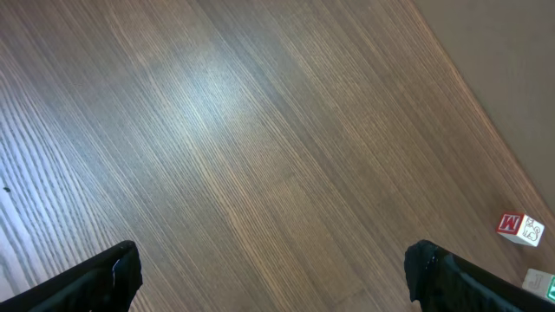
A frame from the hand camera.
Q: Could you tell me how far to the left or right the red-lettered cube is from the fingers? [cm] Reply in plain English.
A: Measured sideways from the fingers, the position of the red-lettered cube is 30.2 centimeters to the right.
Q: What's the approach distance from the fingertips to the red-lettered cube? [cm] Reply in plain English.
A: In the pointing direction, the distance still to close between the jaws and the red-lettered cube is 20.3 centimeters.
